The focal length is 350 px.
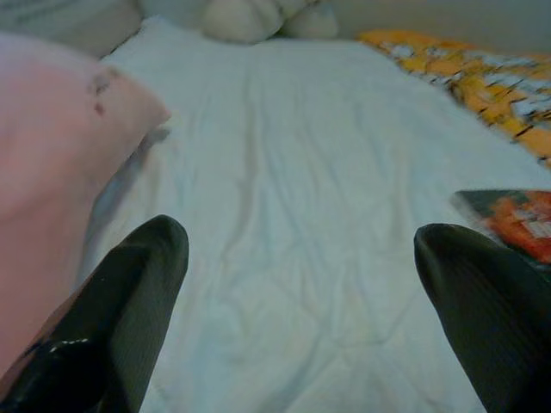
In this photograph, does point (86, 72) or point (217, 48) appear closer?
point (86, 72)

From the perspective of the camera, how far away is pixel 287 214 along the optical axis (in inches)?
14.88

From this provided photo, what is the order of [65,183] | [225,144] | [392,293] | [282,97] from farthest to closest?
[282,97] > [225,144] > [392,293] > [65,183]

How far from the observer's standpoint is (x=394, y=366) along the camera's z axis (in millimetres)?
261

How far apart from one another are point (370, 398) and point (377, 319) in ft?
0.20

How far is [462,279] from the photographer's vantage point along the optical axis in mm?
78

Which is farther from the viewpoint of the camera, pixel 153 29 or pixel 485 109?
pixel 153 29

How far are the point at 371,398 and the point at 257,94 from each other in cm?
56.4

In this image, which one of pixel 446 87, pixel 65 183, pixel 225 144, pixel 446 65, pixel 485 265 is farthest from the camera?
pixel 446 65

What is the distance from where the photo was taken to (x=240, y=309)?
0.28 metres

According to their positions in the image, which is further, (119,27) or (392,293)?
(119,27)

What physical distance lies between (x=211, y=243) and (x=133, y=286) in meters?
0.27

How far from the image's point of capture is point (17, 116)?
0.25 metres

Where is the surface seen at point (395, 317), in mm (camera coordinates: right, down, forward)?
(100, 93, 288)

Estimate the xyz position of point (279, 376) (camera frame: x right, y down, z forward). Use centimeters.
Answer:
(0.4, 12.1, 24.6)

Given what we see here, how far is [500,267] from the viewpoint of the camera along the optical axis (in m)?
0.07

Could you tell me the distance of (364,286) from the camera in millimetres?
309

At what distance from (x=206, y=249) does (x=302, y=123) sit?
0.33 m

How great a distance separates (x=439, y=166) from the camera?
505 millimetres

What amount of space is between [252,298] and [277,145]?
0.900 feet

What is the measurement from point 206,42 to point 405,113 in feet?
1.91

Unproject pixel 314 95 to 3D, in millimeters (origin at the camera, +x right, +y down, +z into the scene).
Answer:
(82, -222, 705)

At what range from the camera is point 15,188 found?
211 mm
